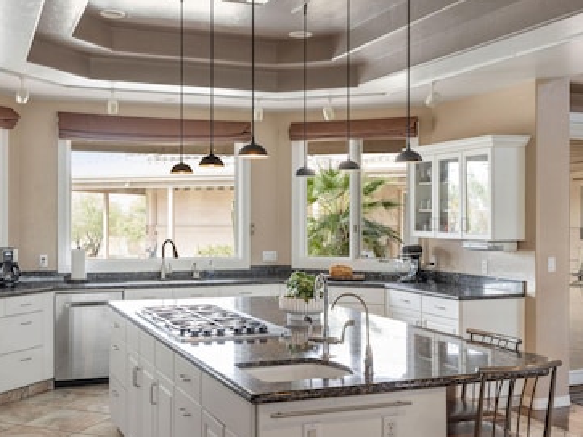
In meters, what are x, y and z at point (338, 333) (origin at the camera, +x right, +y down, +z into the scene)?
(0.24, 0.59, 3.62)

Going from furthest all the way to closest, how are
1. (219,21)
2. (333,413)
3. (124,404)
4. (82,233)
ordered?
1. (82,233)
2. (219,21)
3. (124,404)
4. (333,413)

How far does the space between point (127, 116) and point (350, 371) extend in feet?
15.4

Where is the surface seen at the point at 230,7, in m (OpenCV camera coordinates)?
(-0.43, -1.48, 4.94)

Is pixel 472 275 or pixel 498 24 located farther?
pixel 472 275

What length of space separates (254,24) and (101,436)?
3191 mm

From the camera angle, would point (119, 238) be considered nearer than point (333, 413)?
No

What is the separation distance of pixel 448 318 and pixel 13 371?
347cm

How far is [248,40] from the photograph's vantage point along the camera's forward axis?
19.4ft

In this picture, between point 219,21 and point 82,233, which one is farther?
point 82,233

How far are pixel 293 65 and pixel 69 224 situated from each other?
2.57 meters

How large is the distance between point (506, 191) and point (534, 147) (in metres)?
0.41

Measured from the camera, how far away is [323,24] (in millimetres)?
5457

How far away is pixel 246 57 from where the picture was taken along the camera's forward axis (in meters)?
5.95

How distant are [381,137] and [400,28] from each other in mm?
2053

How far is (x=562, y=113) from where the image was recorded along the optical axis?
5.63 m

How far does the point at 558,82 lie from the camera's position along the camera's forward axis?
559 cm

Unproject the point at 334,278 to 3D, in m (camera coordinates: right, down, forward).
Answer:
(0.39, 0.55, 6.43)

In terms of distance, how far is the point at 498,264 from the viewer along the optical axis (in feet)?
19.4

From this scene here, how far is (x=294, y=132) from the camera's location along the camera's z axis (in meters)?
7.18

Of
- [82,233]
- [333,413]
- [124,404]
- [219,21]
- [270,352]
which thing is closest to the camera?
[333,413]

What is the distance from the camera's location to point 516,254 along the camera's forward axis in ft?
18.8

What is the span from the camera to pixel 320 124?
7.12 m
